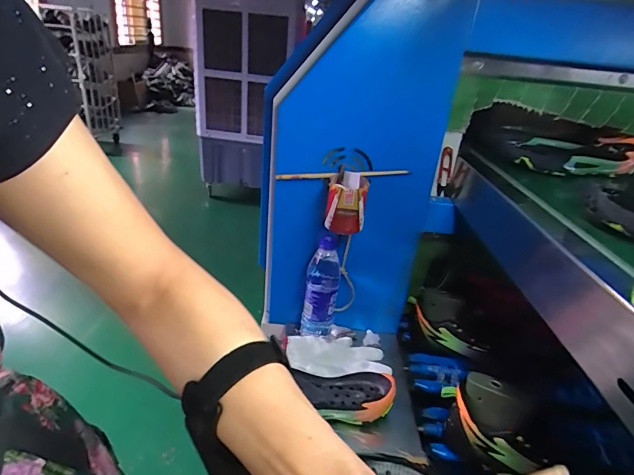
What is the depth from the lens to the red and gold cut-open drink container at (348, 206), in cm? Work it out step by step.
Opposite edges: (350, 171), (341, 235)
True span across the line of sight ~ 11.0 cm
Span in pixels = sqrt((350 - 341)**2 + (235 - 171)**2) = 65 px
Focal length ~ 400 px
Depth = focal length * true span / span in pixels = 400 * 11.0 / 65 = 67.7 cm
